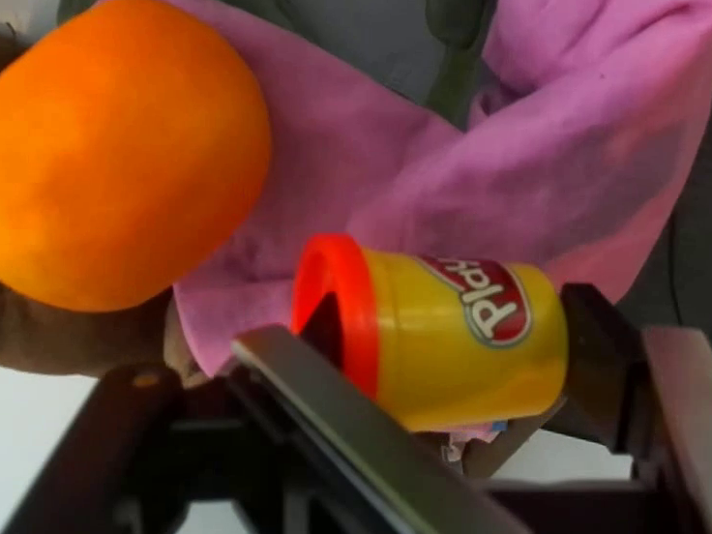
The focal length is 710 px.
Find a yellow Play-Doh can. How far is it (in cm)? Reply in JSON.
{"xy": [448, 347], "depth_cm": 14.0}
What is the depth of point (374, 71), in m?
0.248
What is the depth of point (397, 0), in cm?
23.4
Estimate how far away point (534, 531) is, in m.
0.085
